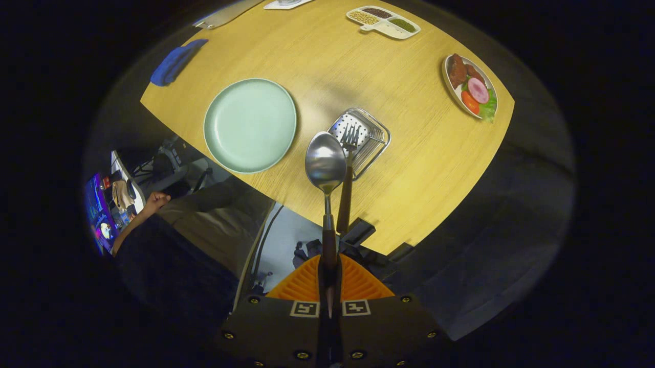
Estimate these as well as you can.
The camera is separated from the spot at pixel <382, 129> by 28 cm.
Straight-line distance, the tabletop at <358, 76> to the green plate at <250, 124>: 23 cm.
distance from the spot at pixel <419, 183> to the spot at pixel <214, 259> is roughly 51 cm
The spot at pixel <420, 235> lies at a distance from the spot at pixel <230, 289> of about 51 cm.
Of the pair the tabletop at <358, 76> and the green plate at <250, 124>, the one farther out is the green plate.
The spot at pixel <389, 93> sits 25 cm from the camera.
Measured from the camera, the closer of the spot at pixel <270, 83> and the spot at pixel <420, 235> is the spot at pixel <270, 83>.
